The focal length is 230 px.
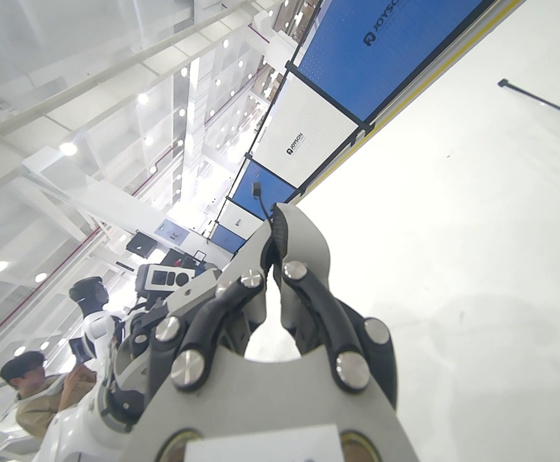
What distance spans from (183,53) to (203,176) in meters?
3.681

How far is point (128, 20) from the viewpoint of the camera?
5.255m

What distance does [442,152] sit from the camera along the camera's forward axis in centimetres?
24.8

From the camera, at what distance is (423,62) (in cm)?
170.1

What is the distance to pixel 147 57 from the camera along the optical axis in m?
5.581

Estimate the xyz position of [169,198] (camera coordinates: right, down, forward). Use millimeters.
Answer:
(-4024, -1248, 7767)

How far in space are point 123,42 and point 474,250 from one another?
28.116ft

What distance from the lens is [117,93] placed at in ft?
17.183

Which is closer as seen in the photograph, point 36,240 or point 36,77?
point 36,77

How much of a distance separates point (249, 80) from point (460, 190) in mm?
9717

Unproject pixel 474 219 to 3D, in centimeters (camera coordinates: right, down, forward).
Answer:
(16.0, -1.0, 17.5)

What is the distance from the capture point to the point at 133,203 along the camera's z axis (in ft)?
17.445

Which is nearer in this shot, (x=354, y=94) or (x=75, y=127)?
(x=354, y=94)

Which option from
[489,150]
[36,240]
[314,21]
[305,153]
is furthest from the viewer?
[36,240]

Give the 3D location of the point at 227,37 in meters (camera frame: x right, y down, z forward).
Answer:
(-1.678, -6.349, 6.630)

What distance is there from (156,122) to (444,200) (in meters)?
8.553

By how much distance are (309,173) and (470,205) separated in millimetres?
2932

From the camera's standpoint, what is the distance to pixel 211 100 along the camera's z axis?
7.551 m

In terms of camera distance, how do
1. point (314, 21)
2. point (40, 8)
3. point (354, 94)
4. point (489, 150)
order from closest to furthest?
1. point (489, 150)
2. point (314, 21)
3. point (354, 94)
4. point (40, 8)

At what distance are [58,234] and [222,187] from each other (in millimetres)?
5435

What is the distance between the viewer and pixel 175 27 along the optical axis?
6151 millimetres

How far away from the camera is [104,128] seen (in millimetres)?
5648

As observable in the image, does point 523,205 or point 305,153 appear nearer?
point 523,205
